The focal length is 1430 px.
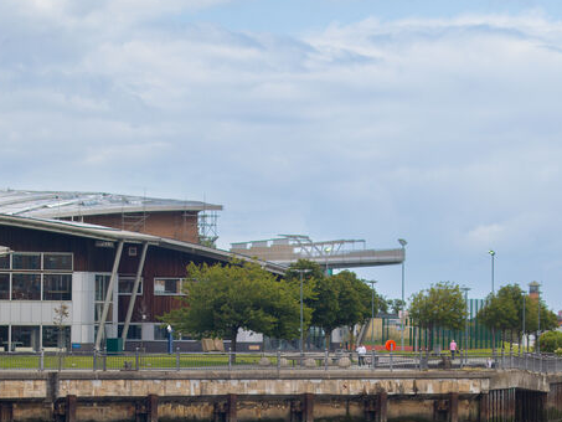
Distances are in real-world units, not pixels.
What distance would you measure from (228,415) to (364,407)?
574 cm

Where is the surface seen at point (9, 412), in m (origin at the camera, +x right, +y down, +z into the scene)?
(-10.05, 7.46, 52.74)

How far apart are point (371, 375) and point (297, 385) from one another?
341cm

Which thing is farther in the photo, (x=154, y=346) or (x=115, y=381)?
(x=154, y=346)

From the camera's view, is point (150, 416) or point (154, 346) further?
point (154, 346)

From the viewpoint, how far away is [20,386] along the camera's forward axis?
52868mm

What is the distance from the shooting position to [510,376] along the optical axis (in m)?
61.6

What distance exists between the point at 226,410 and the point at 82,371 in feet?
18.9

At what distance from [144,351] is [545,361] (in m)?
20.7

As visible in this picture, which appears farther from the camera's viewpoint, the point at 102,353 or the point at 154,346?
the point at 154,346

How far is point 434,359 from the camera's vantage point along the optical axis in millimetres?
64788

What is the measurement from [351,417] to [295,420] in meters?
2.38

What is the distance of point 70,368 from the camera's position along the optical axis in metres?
55.6

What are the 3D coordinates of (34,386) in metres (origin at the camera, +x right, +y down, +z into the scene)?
(-9.17, 6.52, 53.00)

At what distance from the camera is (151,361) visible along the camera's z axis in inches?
2310

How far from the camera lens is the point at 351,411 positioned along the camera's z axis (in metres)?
56.7

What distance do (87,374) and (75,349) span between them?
2230 centimetres

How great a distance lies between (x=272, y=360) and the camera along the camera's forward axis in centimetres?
6185

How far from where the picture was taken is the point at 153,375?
54.6m

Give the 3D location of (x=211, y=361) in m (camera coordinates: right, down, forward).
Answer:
(-2.98, 6.46, 61.23)

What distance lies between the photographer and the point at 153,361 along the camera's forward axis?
58.7 metres
